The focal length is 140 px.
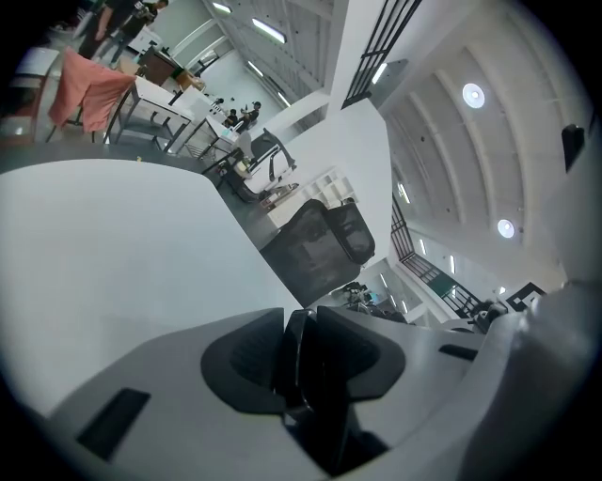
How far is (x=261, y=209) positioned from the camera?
2.872m

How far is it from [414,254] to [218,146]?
7.424 meters

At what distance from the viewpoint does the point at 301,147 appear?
120.92 inches

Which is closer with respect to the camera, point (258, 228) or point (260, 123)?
point (258, 228)

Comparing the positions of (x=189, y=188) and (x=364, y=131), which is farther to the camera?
(x=364, y=131)

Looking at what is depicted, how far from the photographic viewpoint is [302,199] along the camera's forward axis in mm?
3271

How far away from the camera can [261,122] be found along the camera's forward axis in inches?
196.68

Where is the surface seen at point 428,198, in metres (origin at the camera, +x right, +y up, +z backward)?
(6.037, 1.736, -5.172)

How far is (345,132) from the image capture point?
288.9 centimetres

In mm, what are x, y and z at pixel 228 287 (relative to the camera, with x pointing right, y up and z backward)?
(-151, -110, -277)

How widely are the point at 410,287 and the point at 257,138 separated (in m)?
5.915

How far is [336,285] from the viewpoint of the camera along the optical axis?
0.775 metres

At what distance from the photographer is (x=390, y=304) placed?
5998 millimetres

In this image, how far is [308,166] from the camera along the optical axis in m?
3.171

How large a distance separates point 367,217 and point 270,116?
18.245 feet

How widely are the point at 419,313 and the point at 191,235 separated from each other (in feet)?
16.898

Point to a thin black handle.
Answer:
(299, 366)

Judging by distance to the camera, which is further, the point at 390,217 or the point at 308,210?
the point at 390,217
